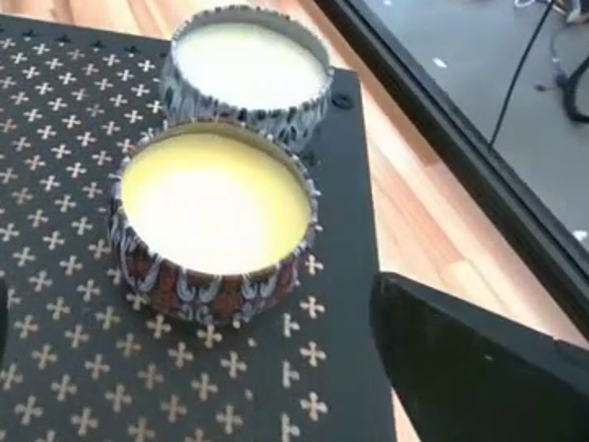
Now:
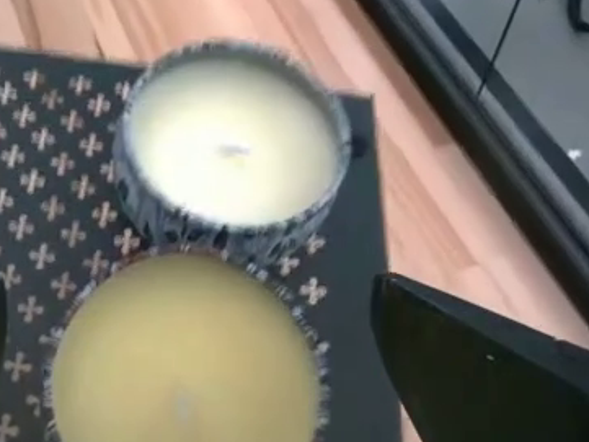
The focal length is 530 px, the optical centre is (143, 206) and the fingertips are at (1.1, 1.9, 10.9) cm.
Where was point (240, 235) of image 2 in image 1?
[255, 116]
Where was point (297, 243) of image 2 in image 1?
[297, 136]
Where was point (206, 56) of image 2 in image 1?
[231, 17]
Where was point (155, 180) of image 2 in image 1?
[189, 84]
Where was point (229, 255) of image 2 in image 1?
[246, 124]
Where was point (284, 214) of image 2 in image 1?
[287, 106]
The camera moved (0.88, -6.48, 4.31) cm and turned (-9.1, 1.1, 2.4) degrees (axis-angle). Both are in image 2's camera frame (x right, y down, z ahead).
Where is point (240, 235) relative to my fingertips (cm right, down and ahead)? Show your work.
Same point in image 1: (255, 116)
Lens distortion: small
Without the rotation = (255, 116) rotated by (9.1, -1.1, -2.4) degrees = (243, 22)
Shift in y = 22 − 235 = -213 px
Pixels from centre = 22 − 206 = -184 px
Depth = (focal length × move down − pixels from centre × move ahead) / shift = (530 × (-6.48) − (-184) × 4.31) / (-213) = (-3434.4 − (-793.04)) / (-213) = -2641.36 / (-213) = 12.4 cm
Right of the camera = (x − centre x) × depth / focal length = (240 − 143) × 12.4 / 530 = 2.3 cm
Down from the camera = (y − centre y) × depth / focal length = (235 − 206) × 12.4 / 530 = 0.7 cm
Offset = (right, down, depth) − fingertips = (2.3, 0.7, 12.4) − (1.1, 1.9, 10.9) = (1.2, -1.2, 1.5) cm
Would closing now pinch that exact spot? no
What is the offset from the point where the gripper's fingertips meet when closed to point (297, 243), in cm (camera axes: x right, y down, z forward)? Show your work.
Same point in image 1: (297, 136)
Lens distortion: small
Without the rotation = (297, 136) rotated by (9.1, -1.1, -2.4) degrees = (286, 42)
Shift in y = 42 − 243 = -201 px
Pixels from centre = 42 − 206 = -164 px
Depth = (focal length × move down − pixels from centre × move ahead) / shift = (530 × (-6.48) − (-164) × 4.31) / (-201) = (-3434.4 − (-706.84)) / (-201) = -2727.56 / (-201) = 13.6 cm
Right of the camera = (x − centre x) × depth / focal length = (297 − 143) × 13.6 / 530 = 4.0 cm
Down from the camera = (y − centre y) × depth / focal length = (243 − 206) × 13.6 / 530 = 0.9 cm
Offset = (right, down, depth) − fingertips = (4.0, 0.9, 13.6) − (1.1, 1.9, 10.9) = (2.9, -1.0, 2.7) cm
Would closing now pinch that exact spot? no
